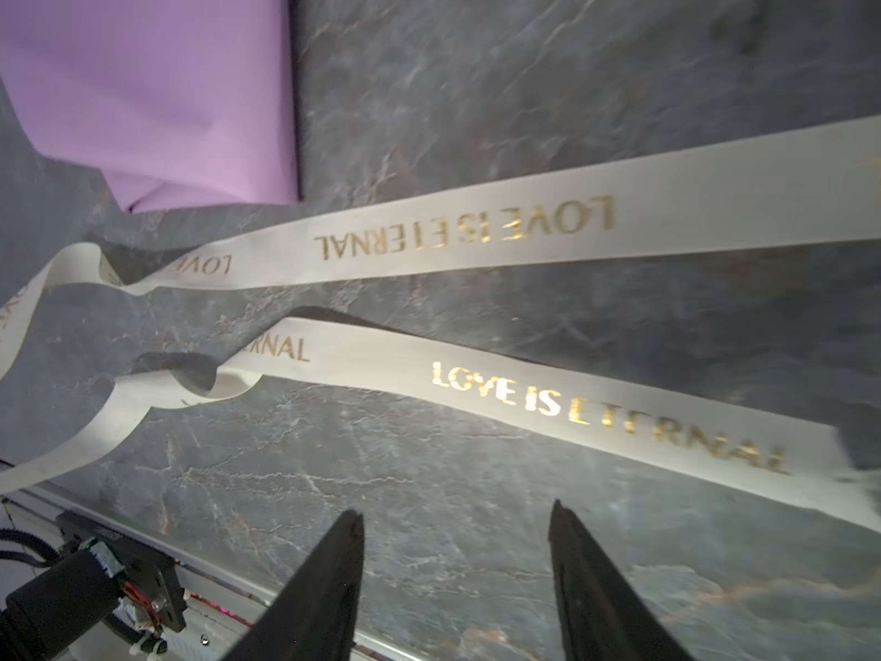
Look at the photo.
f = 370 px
> The cream lettered ribbon seen at (878, 177) sits toward which compass direction, east or west, if this photo was taken with the camera level and looking south?
A: east B: west
B
> From the camera's view, if the gripper moved a little rightward, would the space between it and the lilac paper cone seen at (151, 90) get smaller or larger?
A: larger B: smaller
A
> Suppose someone at the camera is told the cream lettered ribbon seen at (878, 177) is rightward of the lilac paper cone seen at (151, 90). Were they told the truth?
A: no B: yes
B
> At a constant speed, which of the lilac paper cone seen at (151, 90) or the cream lettered ribbon seen at (878, 177) would the camera reach sooner if heading straight for it?
A: the cream lettered ribbon B: the lilac paper cone
A
> If the lilac paper cone seen at (151, 90) gets picked up only if it is not closer to the camera than the cream lettered ribbon seen at (878, 177), does the lilac paper cone seen at (151, 90) get picked up?
A: yes B: no
A
